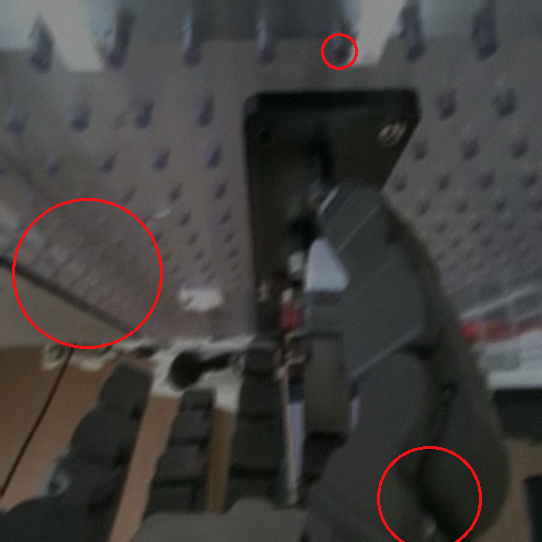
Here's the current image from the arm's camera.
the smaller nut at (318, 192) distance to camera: 142 millimetres
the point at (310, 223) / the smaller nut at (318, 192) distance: 59 millimetres
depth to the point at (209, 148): 149 millimetres
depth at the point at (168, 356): 1179 millimetres
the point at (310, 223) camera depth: 201 millimetres
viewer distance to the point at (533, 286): 375 millimetres
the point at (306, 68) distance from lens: 116 millimetres
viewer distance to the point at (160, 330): 473 millimetres
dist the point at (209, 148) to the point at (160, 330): 363 millimetres
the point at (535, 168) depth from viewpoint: 174 millimetres
